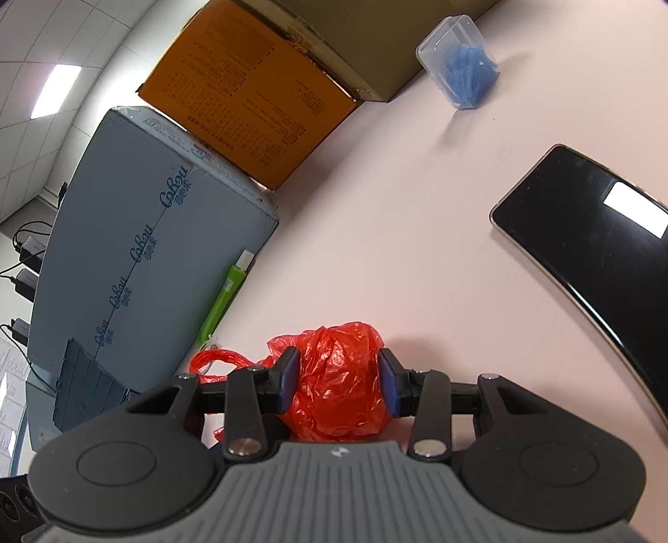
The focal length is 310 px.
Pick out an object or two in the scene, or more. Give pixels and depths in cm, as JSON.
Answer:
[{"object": "red bag", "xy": [338, 379], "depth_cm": 13.0}, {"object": "black phone", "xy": [596, 252], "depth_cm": 10.9}]

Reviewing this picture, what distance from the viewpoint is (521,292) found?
141mm

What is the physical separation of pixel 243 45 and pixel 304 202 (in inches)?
10.18

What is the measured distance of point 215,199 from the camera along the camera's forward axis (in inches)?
14.63

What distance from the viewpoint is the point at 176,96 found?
1.247 ft

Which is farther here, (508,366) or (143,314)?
(143,314)

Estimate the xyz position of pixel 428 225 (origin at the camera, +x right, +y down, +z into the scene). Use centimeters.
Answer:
(6.7, -3.2, 21.5)

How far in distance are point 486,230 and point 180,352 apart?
468 mm

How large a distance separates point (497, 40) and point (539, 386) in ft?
1.23

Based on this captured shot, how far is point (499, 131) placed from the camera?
204 millimetres

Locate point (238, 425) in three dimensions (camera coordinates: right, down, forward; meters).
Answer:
(-0.022, 0.035, 0.065)

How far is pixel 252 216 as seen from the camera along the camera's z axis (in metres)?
0.40

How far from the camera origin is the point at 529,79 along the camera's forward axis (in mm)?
200

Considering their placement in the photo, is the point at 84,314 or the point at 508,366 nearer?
the point at 508,366

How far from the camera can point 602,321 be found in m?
0.10

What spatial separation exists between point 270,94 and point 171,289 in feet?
1.04

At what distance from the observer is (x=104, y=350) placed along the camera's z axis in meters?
0.40

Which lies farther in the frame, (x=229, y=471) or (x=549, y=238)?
(x=549, y=238)
